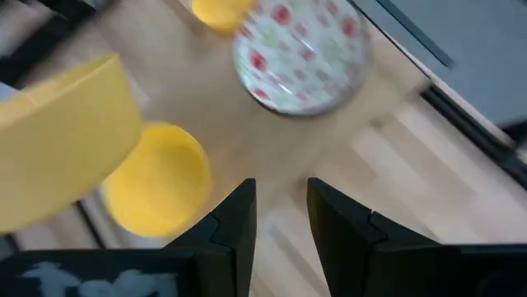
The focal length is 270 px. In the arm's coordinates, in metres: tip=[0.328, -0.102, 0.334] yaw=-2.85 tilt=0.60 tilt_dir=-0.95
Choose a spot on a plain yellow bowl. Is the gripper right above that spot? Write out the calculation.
Plain yellow bowl: at (158, 185)
Going straight down, the gripper lands at: (315, 201)
Error right in the picture ≈ -0.172 m
Error up in the picture ≈ 0.017 m
Picture right, in the arm's axes = (cos(yaw), sin(yaw)) = (cos(-2.85), sin(-2.85)) = (-0.958, -0.287)
Picture up, in the arm's axes = (-sin(yaw), cos(yaw)) = (0.287, -0.958)
Move = error right × picture right + error up × picture up = -0.172 × (-0.958, -0.287) + 0.017 × (0.287, -0.958) = (0.170, 0.033) m
Target = tip + move = (0.328, -0.102) + (0.170, 0.033) = (0.498, -0.069) m
Length of the move = √(0.170² + 0.033²) = 0.173 m
Lined up (within 0.02 m)? 0.173 ≥ 0.02, so no
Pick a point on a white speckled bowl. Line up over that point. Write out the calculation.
White speckled bowl: at (300, 48)
Going straight down, the gripper lands at: (315, 201)
Error right in the picture ≈ -0.002 m
Error up in the picture ≈ 0.157 m
Picture right, in the arm's axes = (cos(yaw), sin(yaw)) = (cos(-2.85), sin(-2.85)) = (-0.958, -0.287)
Picture up, in the arm's axes = (-sin(yaw), cos(yaw)) = (0.287, -0.958)
Move = error right × picture right + error up × picture up = -0.002 × (-0.958, -0.287) + 0.157 × (0.287, -0.958) = (0.047, -0.150) m
Target = tip + move = (0.328, -0.102) + (0.047, -0.150) = (0.375, -0.252) m
Length of the move = √(0.047² + (-0.150)²) = 0.157 m
Lined up already (within 0.02 m)? 0.157 ≥ 0.02, so no
